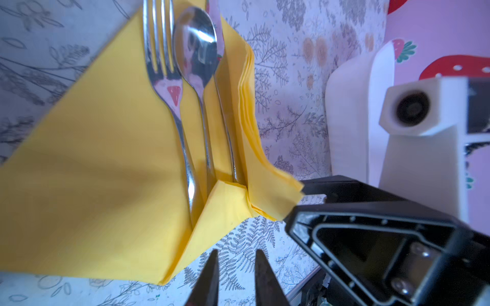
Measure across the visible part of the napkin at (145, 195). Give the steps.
Real span ≈ 14.1 cm
Opposite edges: (80, 77), (185, 266)
Span in pixels = sqrt((185 - 80)^2 + (266 - 77)^2) = 216 px
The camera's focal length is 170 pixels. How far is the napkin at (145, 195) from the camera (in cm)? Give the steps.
Depth = focal length * real span / span in pixels = 170 * 14.1 / 216 = 11.1 cm
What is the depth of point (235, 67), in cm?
14.9
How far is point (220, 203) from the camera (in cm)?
14.7
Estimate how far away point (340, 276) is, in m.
0.092
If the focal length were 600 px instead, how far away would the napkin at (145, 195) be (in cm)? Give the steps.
Depth = focal length * real span / span in pixels = 600 * 14.1 / 216 = 39.2 cm
